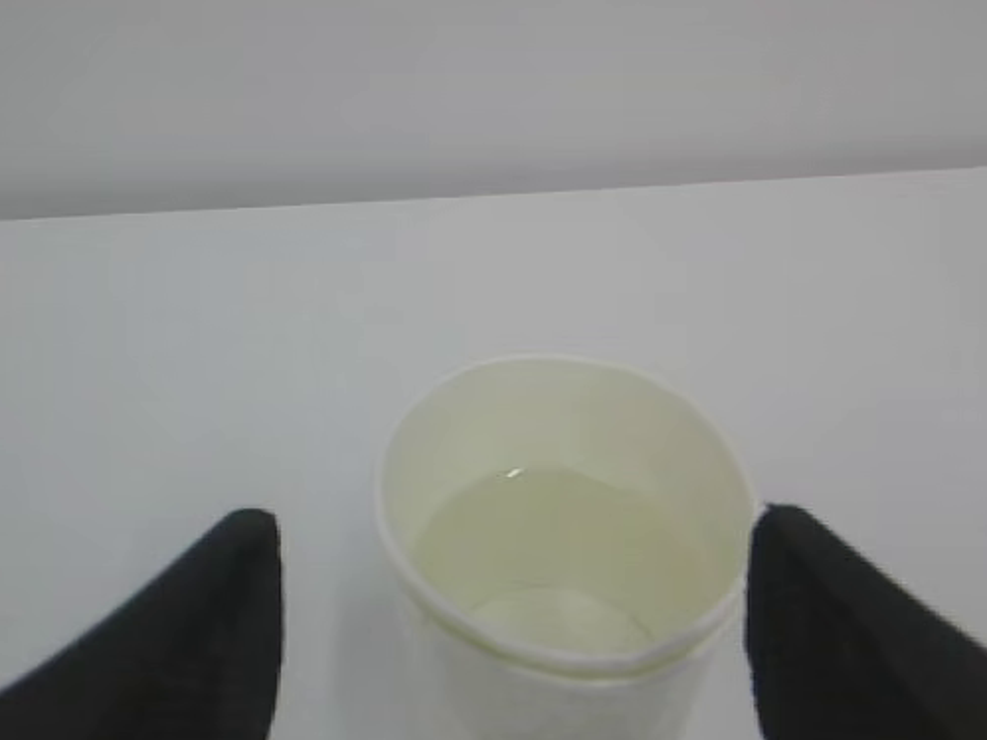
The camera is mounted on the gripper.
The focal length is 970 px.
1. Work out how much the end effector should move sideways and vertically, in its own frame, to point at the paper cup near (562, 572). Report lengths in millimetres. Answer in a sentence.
The sideways and vertical offset from the gripper's axis to the paper cup near (562, 572) is 12 millimetres to the right and 59 millimetres down.
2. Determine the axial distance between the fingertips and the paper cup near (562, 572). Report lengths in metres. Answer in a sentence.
The approach-axis offset between the TCP and the paper cup near (562, 572) is 0.084 metres.
